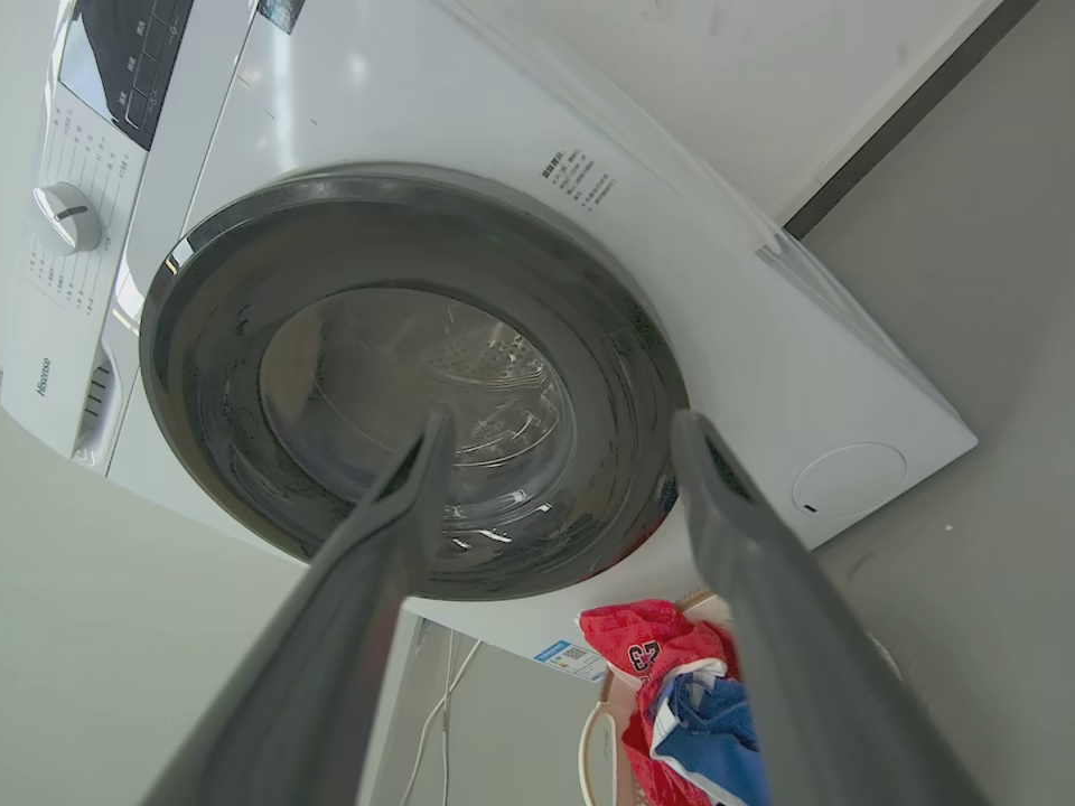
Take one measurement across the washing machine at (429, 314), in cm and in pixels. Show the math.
Physical size ≈ 82.0 cm
Endpoints: (42, 132), (859, 517)
Size in the image = √((859 - 42)² + (517 - 132)²) = 903 px
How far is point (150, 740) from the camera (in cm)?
101.0
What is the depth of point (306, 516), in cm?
59.1
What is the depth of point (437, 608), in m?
0.724
